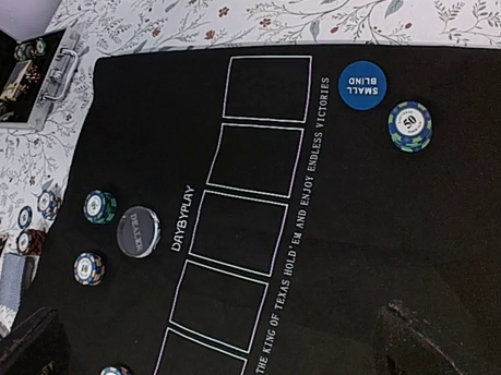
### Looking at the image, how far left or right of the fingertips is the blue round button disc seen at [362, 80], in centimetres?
right: 14.2

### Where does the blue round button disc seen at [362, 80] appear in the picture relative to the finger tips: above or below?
above

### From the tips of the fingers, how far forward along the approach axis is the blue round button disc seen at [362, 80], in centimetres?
26.8

